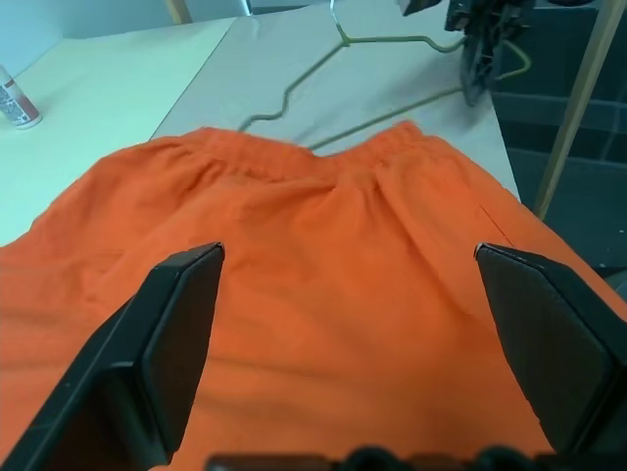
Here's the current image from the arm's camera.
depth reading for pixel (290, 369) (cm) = 21.7
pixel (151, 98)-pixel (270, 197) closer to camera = pixel (270, 197)
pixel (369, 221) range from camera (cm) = 27.8
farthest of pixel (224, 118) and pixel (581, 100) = pixel (581, 100)
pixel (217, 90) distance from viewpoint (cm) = 50.5
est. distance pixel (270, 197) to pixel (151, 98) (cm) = 33.3
